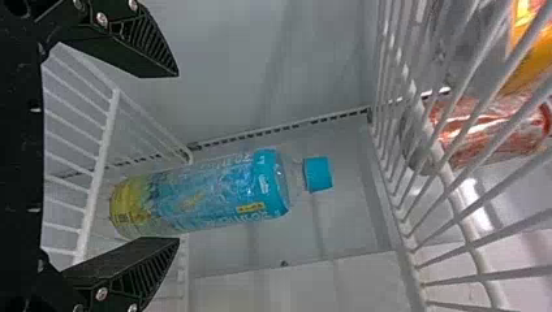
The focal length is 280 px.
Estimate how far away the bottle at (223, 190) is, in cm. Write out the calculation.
Actual size ≈ 20.5 cm
Opposite edges: (109, 210), (330, 173)
Size in the image = √((330 − 109)² + (210 − 173)²) = 224 px
Depth = focal length × actual size / size in the image = 280 × 20.5 / 224 = 25.6 cm
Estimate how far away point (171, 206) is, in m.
0.248
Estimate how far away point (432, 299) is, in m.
0.288
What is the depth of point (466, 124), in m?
0.141
